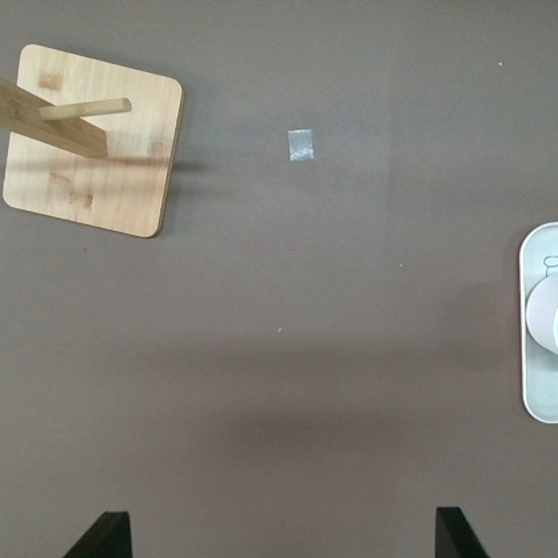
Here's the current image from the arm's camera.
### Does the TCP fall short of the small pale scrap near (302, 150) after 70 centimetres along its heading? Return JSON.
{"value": false}

